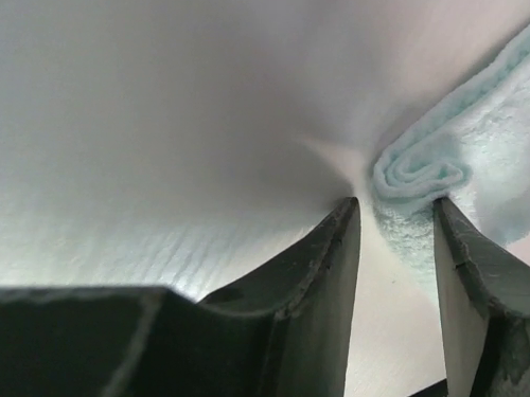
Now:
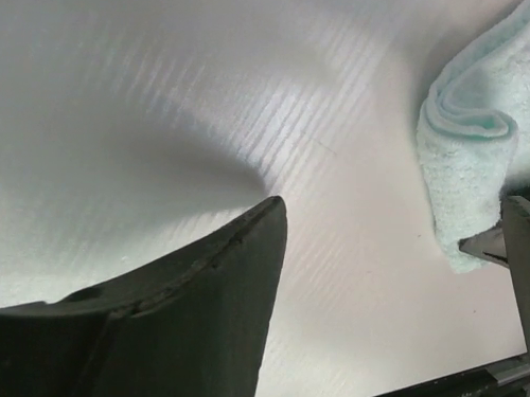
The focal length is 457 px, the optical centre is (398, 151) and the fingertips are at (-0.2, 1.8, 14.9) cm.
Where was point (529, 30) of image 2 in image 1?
[511, 82]
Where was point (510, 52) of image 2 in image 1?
[484, 110]
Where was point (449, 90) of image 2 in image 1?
[407, 156]
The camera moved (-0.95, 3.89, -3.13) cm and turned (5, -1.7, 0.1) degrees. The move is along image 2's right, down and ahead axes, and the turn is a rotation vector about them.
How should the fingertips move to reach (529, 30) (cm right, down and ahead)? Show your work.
In image 1: (511, 82)
Lens distortion: small
Without the rotation = (511, 82) rotated by (-5, 1.7, -0.1) degrees = (524, 122)
Parallax in y = 122 - 30 = 92 px
Pixels from centre = 122 - 151 = -29 px
Depth = (focal length * move down - pixels from centre * move ahead) / parallax = (457 * 3.89 - (-29) * (-3.13)) / 92 = (1777.73 - 90.77) / 92 = 1686.96 / 92 = 18.3 cm
Right of the camera = (x - centre x) * depth / focal length = (529 - 398) * 18.3 / 457 = 5.2 cm
Down from the camera = (y - centre y) * depth / focal length = (30 - 151) * 18.3 / 457 = -4.8 cm
Offset = (right, down, depth) - fingertips = (5.2, -4.8, 18.3) - (-0.2, 1.8, 14.9) = (5.4, -6.6, 3.4) cm
Would closing now pinch that exact spot? no
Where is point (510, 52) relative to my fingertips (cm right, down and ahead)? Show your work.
In image 1: (484, 110)
Lens distortion: small
Without the rotation = (484, 110) rotated by (-5, 1.7, -0.1) degrees = (498, 150)
Parallax in y = 150 - 52 = 98 px
Pixels from centre = 150 - 151 = -1 px
Depth = (focal length * move down - pixels from centre * move ahead) / parallax = (457 * 3.89 - (-1) * (-3.13)) / 98 = (1777.73 - 3.13) / 98 = 1774.6 / 98 = 18.1 cm
Right of the camera = (x - centre x) * depth / focal length = (510 - 398) * 18.1 / 457 = 4.4 cm
Down from the camera = (y - centre y) * depth / focal length = (52 - 151) * 18.1 / 457 = -3.9 cm
Offset = (right, down, depth) - fingertips = (4.4, -3.9, 18.1) - (-0.2, 1.8, 14.9) = (4.6, -5.7, 3.2) cm
Would closing now pinch that exact spot? no
